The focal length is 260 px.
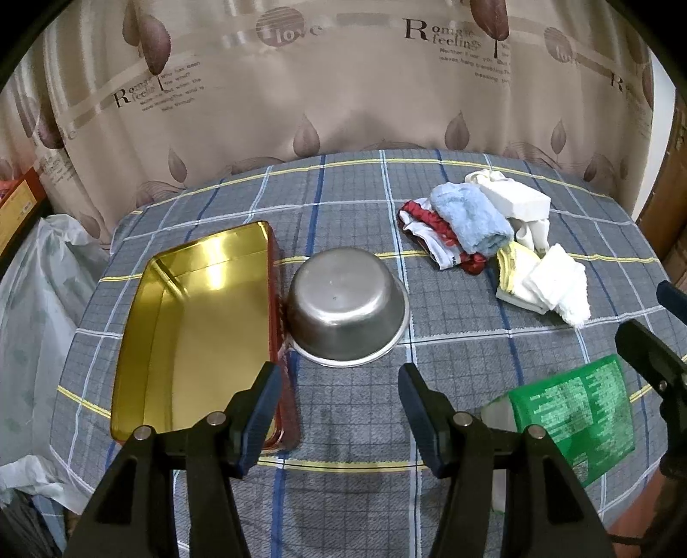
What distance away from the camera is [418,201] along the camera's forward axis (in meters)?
0.315

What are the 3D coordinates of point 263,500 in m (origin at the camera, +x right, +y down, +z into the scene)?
(-0.060, 0.161, 0.156)

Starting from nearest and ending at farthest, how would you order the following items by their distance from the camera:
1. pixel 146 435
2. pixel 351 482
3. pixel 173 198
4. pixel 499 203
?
1. pixel 146 435
2. pixel 351 482
3. pixel 499 203
4. pixel 173 198

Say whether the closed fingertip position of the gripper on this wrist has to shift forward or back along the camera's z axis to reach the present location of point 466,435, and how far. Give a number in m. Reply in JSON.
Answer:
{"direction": "back", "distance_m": 0.065}

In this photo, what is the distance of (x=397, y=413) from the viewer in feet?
0.632

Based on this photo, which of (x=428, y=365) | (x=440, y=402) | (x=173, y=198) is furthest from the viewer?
(x=173, y=198)

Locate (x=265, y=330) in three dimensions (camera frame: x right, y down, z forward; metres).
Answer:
(-0.072, 0.034, 0.249)

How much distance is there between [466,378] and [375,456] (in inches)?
3.95

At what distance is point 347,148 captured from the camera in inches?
16.85

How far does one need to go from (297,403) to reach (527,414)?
0.176 metres

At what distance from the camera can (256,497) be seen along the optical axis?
0.157 m

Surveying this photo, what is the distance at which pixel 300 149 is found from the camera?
427mm

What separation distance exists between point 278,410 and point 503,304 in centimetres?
23.7

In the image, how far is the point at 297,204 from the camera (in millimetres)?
370

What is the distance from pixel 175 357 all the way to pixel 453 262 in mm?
320

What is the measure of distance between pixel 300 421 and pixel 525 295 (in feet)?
0.794

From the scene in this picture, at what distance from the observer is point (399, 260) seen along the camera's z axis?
28.8cm

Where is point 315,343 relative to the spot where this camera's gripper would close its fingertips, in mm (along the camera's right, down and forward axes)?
(-20, 6, 93)

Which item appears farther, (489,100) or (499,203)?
(489,100)

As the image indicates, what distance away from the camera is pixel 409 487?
0.154 m

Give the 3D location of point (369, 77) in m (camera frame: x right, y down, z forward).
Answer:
(0.050, -0.354, 0.316)

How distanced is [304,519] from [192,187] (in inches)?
23.14

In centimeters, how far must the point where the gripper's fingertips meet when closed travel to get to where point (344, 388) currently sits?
9.2

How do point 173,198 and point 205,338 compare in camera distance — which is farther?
point 173,198

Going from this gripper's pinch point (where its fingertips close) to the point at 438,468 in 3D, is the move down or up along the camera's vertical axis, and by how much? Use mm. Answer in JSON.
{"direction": "down", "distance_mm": 17}

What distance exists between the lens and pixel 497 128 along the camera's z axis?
1.181 ft

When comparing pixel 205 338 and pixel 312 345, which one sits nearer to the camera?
pixel 312 345
